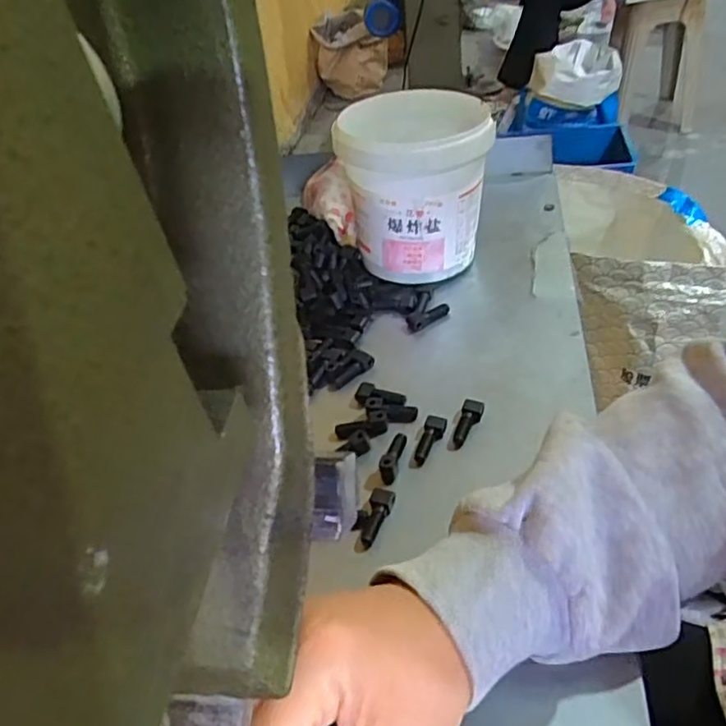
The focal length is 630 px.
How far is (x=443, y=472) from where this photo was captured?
401mm

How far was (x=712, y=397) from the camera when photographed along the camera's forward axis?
0.320 m

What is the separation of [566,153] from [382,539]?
202.5 centimetres

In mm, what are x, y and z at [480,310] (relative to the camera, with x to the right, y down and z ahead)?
(95, -43, 512)

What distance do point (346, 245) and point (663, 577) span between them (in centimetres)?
38.7

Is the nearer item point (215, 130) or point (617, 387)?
point (215, 130)

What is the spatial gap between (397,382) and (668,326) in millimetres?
377

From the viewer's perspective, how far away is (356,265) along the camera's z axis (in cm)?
55.6

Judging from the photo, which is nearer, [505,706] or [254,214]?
[254,214]

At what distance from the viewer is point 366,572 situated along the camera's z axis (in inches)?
14.19

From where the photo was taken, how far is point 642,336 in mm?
693

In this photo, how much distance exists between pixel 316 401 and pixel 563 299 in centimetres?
21.0

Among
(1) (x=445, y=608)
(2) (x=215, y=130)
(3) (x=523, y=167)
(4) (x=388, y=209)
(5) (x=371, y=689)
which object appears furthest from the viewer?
(3) (x=523, y=167)

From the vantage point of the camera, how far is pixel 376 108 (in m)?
0.547

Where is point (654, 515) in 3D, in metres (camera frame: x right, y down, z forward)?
(0.129, 0.067, 0.280)

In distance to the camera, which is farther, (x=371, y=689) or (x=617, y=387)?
(x=617, y=387)

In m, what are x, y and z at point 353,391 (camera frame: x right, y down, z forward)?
(-0.007, 0.020, 0.457)

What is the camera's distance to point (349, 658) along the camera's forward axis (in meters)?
0.230

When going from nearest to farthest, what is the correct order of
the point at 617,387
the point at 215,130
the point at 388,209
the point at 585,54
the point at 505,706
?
1. the point at 215,130
2. the point at 505,706
3. the point at 388,209
4. the point at 617,387
5. the point at 585,54

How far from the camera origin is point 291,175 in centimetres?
68.7

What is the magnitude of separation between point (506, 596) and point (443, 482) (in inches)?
5.40

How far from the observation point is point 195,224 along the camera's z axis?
0.475 ft
